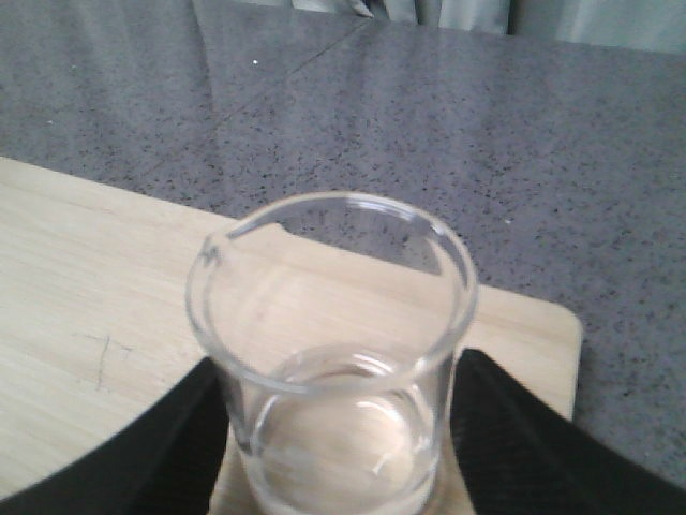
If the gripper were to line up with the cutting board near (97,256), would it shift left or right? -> Looks like left.
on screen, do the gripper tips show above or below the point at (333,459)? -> The gripper tips appear above the point at (333,459) in the picture.
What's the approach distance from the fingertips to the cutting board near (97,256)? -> 0.078 m more.
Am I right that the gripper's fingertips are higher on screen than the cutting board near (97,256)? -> No.
